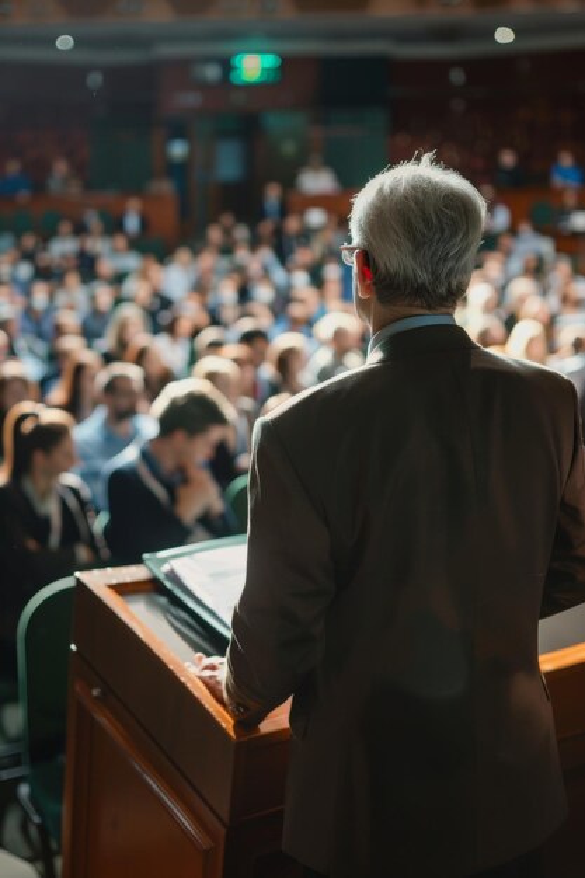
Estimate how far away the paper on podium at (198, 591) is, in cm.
155.9
